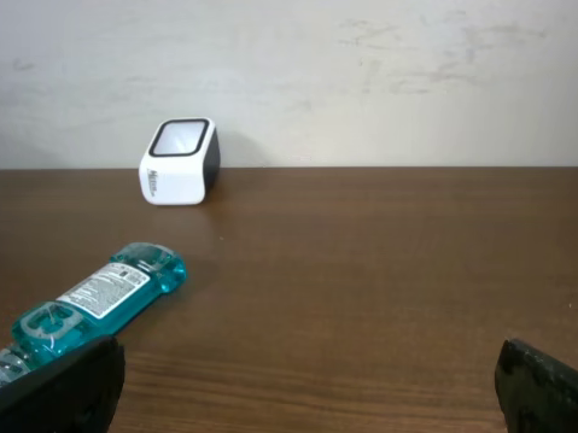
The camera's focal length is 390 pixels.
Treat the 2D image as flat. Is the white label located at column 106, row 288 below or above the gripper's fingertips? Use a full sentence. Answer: The white label located at column 106, row 288 appears above the gripper's fingertips in the 2D image.
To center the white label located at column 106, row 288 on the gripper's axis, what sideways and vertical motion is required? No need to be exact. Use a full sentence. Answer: To center the white label located at column 106, row 288 on the tool axis, the gripper moves 0.17 m to the left and 0.13 m down.
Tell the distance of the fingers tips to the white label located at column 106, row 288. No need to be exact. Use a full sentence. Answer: The gap between the jaw tips and the white label located at column 106, row 288 is about 0.30 m.
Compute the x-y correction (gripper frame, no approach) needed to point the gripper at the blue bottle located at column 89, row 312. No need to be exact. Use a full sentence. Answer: The alignment correction needed for the blue bottle located at column 89, row 312 in the gripper's own frame is 0.18 m to the left and 0.13 m down.
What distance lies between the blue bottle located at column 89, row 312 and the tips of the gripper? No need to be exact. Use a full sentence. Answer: The distance separating the blue bottle located at column 89, row 312 from the fingertips is 0.28 m.
